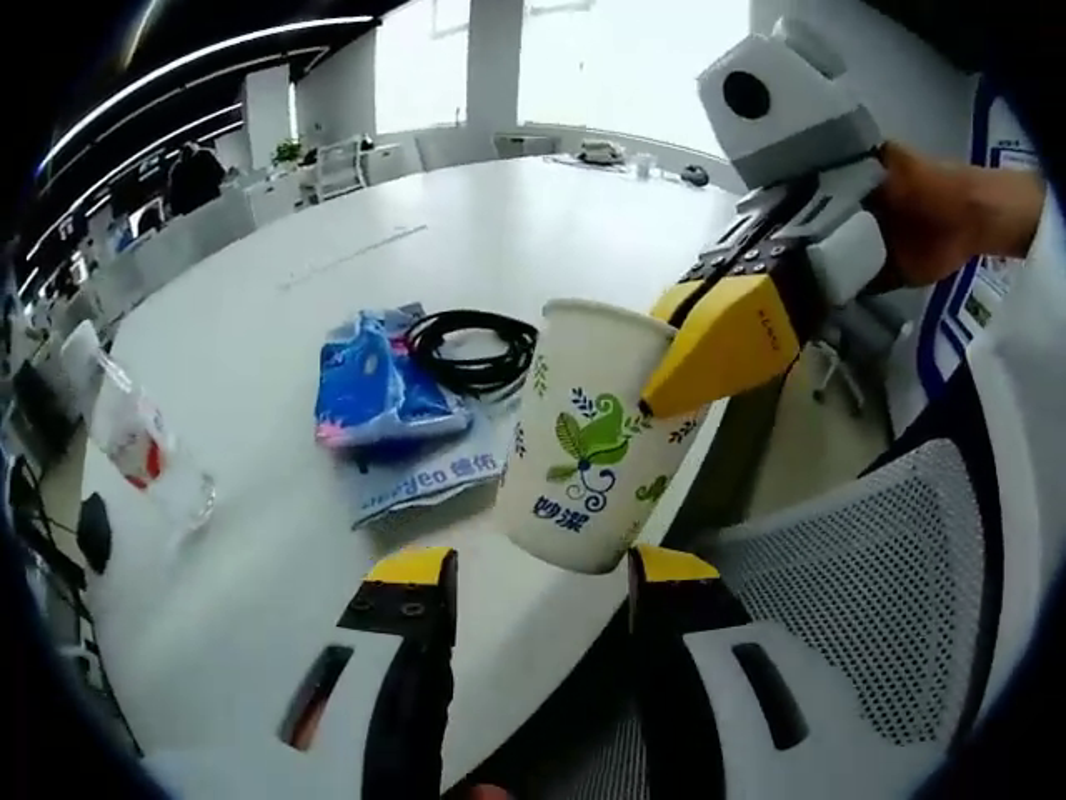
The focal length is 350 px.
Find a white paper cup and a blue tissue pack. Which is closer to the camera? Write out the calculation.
White paper cup: pixel (590, 465), depth ~ 9.8 cm
Blue tissue pack: pixel (357, 407), depth ~ 22.6 cm
Comparison: 9.8 < 22.6
Closer to the camera: white paper cup
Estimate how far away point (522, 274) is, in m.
0.430
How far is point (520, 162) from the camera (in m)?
1.233
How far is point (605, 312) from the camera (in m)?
0.096
